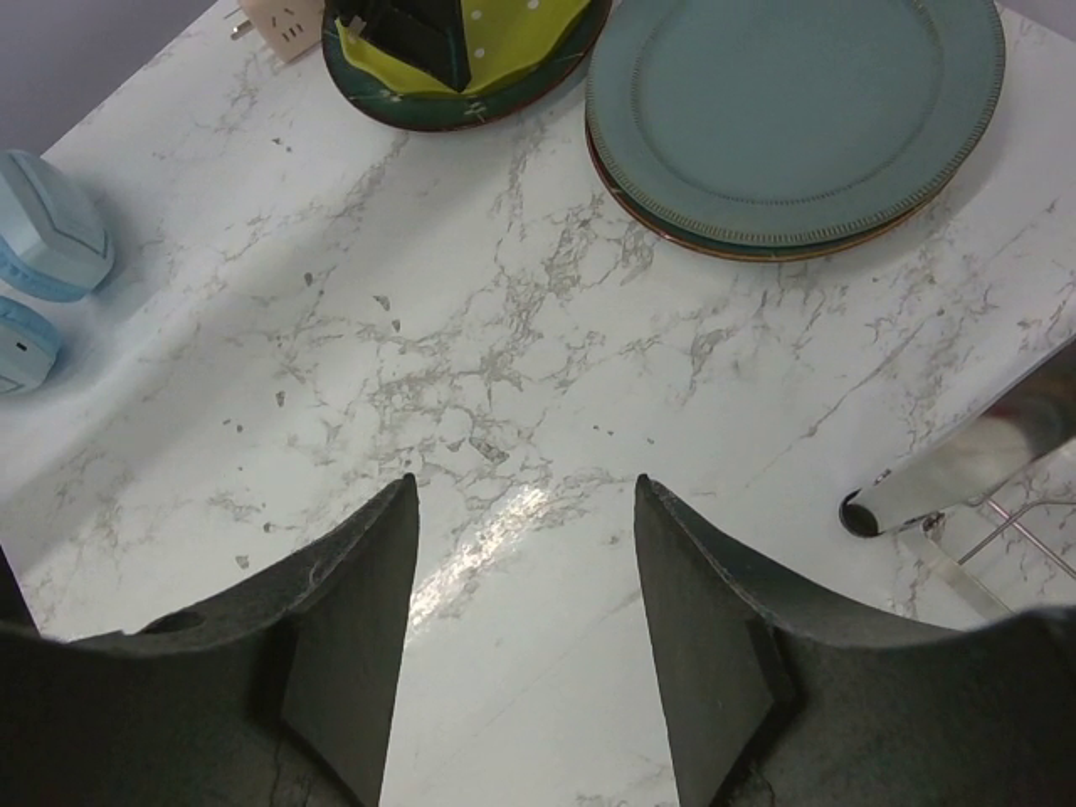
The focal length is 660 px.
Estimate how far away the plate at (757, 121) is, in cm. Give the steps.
Actual size ≈ 20.7 cm
Opposite edges: (590, 123), (987, 123)
Size in the image = 987 − 590 = 397 px
Depth = focal length × actual size / size in the image = 660 × 20.7 / 397 = 34.4 cm
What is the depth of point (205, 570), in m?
0.405
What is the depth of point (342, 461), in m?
0.404
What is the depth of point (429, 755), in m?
0.344
